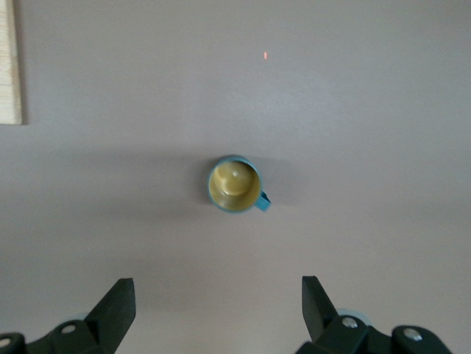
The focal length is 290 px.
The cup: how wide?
95 mm

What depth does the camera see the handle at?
500 mm

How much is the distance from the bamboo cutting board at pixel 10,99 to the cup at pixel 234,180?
398 mm

